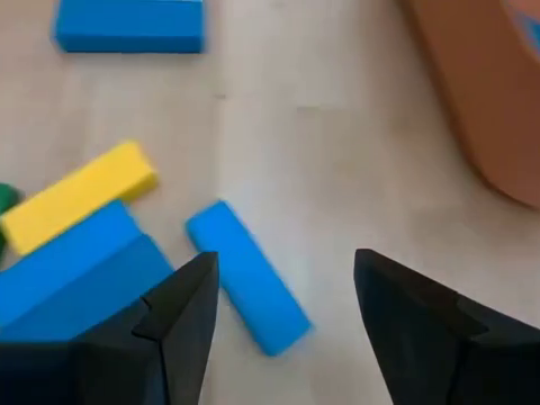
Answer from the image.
### I want to know how far the point at [380, 215] is from the yellow bar @ [78, 194].
16.0 cm

### How far is the point at [185, 165] to the blue block @ [248, 277]?
7.4 cm

### How far does the camera sit from the point at [74, 369]?
3.5 cm

### Quick one: depth of the point at [213, 206]?
18.3 cm

